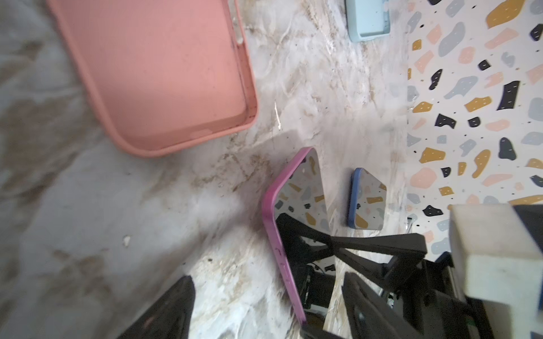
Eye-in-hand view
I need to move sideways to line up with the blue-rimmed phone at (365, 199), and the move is 5 inches to the right.
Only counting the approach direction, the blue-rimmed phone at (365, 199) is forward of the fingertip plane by 6 inches.
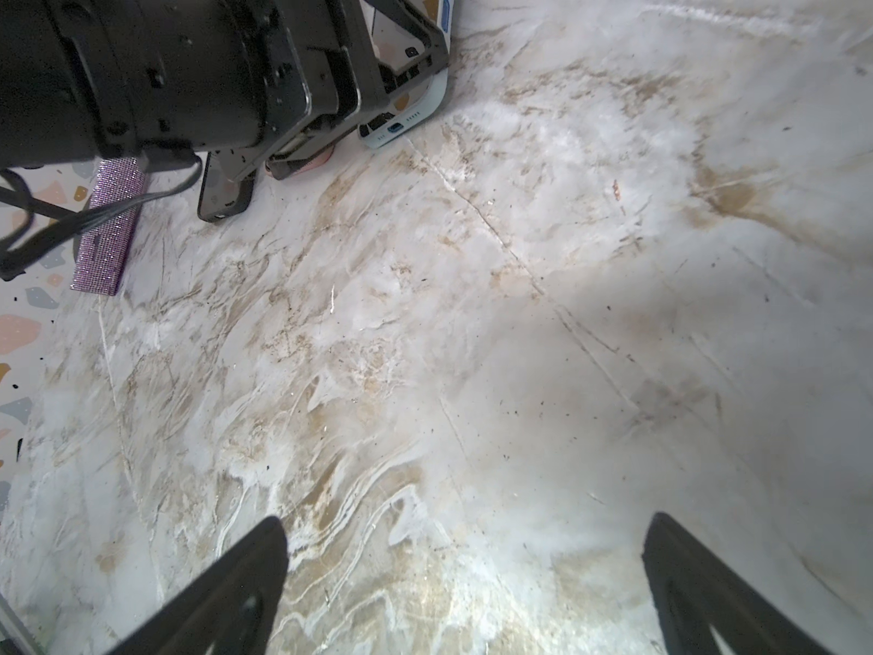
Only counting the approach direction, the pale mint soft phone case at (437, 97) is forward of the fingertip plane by 7 inches.
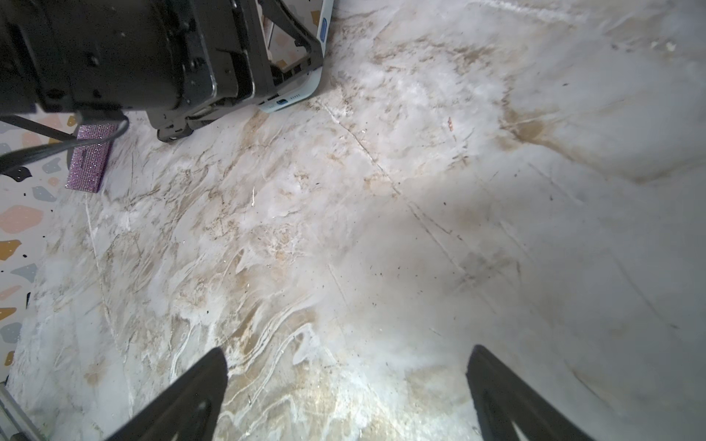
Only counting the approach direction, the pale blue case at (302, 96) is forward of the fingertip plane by 7 inches.
